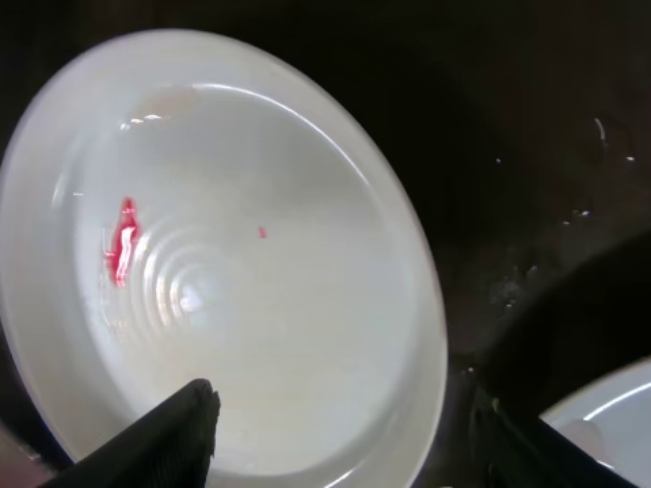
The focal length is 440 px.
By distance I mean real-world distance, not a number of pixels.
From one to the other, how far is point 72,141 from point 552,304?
0.625 feet

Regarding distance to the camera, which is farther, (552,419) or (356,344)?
(356,344)

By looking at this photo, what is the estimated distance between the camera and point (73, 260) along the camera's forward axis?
19.9cm

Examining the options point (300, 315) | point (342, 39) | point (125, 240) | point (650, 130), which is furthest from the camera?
point (125, 240)

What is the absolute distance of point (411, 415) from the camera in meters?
0.145

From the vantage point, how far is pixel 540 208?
0.121m

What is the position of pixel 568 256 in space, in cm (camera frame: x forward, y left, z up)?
(12.0, -6.8, -0.4)

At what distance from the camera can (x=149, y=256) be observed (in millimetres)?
179

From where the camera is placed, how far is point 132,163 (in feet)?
0.579

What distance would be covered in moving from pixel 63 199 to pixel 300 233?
0.380 feet

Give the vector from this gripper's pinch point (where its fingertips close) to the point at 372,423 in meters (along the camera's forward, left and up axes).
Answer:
(0.057, -0.013, -0.028)

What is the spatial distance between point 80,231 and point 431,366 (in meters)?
0.157

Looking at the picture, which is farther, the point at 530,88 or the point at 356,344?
the point at 356,344

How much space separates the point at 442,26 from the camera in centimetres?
12.3

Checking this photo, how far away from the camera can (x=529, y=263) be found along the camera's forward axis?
0.125 metres

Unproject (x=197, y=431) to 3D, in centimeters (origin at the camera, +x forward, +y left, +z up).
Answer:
(8.6, 2.5, -3.6)

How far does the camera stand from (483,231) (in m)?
0.128

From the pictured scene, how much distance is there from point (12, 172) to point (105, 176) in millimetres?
43

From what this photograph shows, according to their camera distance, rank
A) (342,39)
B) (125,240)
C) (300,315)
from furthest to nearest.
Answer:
(125,240), (300,315), (342,39)

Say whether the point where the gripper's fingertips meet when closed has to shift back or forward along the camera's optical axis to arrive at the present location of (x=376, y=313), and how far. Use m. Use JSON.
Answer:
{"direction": "forward", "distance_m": 0.051}

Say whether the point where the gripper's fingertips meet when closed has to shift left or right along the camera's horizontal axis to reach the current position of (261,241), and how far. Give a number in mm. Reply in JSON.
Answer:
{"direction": "left", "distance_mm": 26}

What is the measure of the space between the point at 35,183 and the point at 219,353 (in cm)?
11.1

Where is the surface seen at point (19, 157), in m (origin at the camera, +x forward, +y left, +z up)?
(0.189, 0.129, 0.036)

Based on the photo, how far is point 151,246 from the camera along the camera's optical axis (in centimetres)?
17.8

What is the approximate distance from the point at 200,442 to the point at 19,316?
15.5 centimetres

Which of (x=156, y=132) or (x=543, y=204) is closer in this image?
(x=543, y=204)

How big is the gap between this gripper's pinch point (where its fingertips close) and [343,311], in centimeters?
5.7
